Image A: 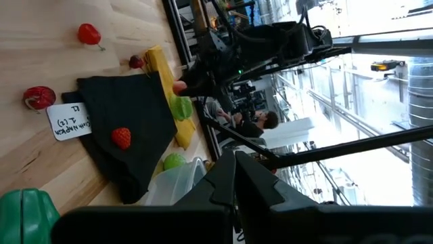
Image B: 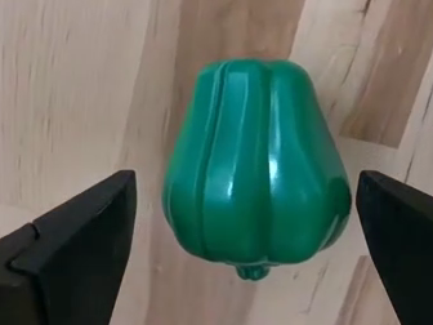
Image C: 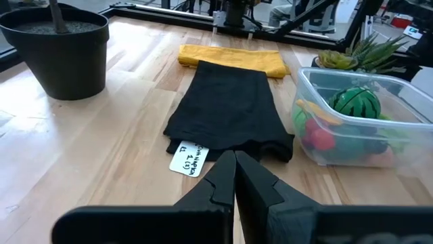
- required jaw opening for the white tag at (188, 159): 36 mm
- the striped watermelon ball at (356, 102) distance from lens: 279 mm
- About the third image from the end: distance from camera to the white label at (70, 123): 225 mm
